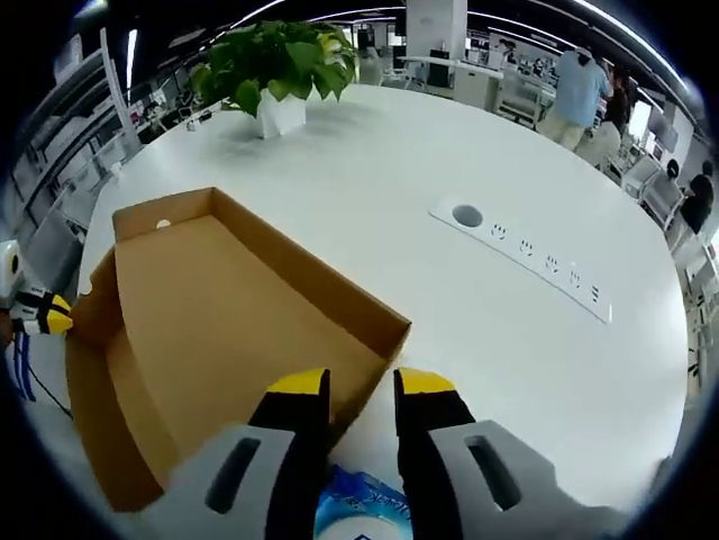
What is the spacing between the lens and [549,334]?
17.5cm

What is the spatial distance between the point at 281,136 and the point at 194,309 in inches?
17.22

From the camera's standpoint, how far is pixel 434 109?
532mm

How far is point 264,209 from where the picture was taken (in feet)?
0.987

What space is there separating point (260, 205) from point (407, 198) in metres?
0.203

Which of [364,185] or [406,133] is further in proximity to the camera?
[406,133]

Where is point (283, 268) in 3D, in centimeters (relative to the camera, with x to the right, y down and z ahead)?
(-7.0, 0.2, 20.9)

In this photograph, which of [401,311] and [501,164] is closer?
[401,311]

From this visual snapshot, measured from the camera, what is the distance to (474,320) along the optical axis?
195mm

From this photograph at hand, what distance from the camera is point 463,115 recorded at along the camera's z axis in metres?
0.515

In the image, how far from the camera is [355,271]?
233 millimetres

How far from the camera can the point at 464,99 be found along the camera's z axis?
6.662 feet

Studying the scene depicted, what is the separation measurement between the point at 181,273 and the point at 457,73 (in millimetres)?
2998

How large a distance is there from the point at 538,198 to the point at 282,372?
41.9 centimetres

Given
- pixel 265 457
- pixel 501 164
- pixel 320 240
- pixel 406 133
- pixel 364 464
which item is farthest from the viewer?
pixel 406 133

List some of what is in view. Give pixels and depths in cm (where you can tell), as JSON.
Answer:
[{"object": "plant", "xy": [275, 68]}, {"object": "pack", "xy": [354, 512]}, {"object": "box", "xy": [214, 315], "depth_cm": 17.0}, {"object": "flush power strip", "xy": [528, 253], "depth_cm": 23.4}]

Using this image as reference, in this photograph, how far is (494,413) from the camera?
14.3cm

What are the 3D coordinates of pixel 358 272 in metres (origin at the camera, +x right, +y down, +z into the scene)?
(-0.002, 0.007, 0.232)
